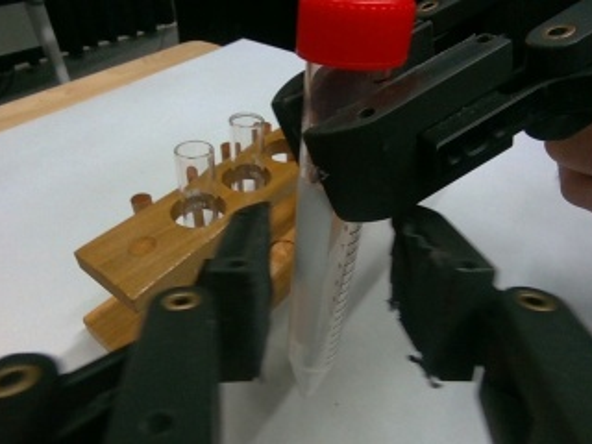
The distance from the camera to the spot at pixel (302, 417) comes out to 18.9 cm.
Of the wooden rack at (145, 254) and the spot at pixel (476, 296), nearest the camera position is the spot at pixel (476, 296).
The segment joining the spot at pixel (165, 352) and the wooden rack at (145, 254) has a length of 8.6 cm.
Between the spot at pixel (213, 117) and the spot at pixel (385, 169), the lens is nearest to the spot at pixel (385, 169).
Of the pair the spot at pixel (511, 256) and the spot at pixel (165, 352), the one farther out is the spot at pixel (511, 256).
The estimated depth of the spot at pixel (557, 98) from the camera is 6.6 cm.
The distance of the spot at pixel (557, 98) from the spot at pixel (511, 256) is about 23.9 cm.
